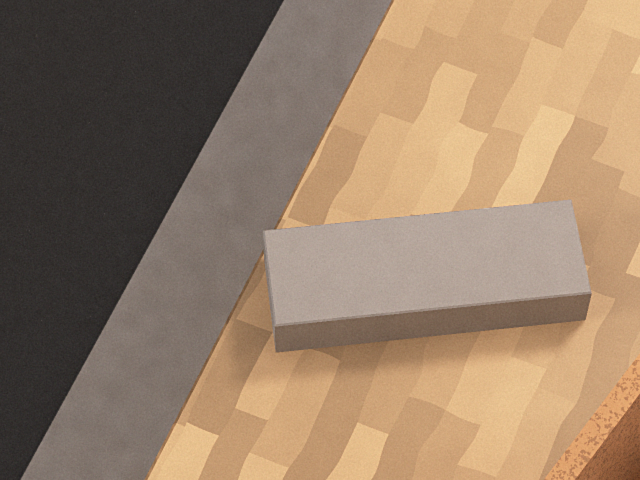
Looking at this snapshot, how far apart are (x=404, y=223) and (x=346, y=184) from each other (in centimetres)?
6.2

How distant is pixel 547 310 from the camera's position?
109.5cm

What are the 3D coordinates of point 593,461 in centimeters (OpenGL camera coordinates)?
(11.1, -9.0, -83.7)

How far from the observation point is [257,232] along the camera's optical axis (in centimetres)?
211.9

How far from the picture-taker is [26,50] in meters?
1.607

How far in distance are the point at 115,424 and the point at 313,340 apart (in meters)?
0.944

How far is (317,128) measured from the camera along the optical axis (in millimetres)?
2186

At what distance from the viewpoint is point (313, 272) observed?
1.090 meters

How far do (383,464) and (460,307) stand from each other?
91 millimetres

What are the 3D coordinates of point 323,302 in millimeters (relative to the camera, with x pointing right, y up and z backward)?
(2, -33, -1081)

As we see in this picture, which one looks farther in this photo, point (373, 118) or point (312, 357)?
point (373, 118)

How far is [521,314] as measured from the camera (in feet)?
3.593

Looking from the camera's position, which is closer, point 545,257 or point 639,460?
point 639,460

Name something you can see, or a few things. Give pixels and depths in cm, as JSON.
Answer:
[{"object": "block", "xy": [425, 275], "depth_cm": 108.9}]

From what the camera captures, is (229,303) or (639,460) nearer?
(639,460)

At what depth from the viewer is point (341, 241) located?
1.100 m

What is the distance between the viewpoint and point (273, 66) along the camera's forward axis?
2227 mm

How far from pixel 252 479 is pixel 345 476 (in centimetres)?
4.8
